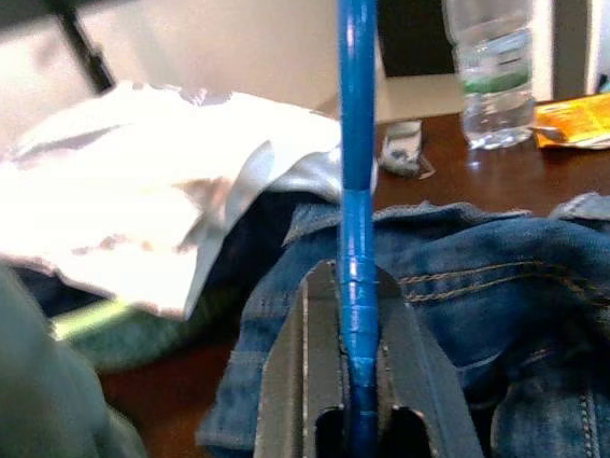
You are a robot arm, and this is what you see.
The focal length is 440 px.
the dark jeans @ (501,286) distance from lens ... 16.8 centimeters
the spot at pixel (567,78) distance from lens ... 102.9 centimeters
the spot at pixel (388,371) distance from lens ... 7.0 centimeters
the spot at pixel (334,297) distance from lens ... 8.4 centimeters
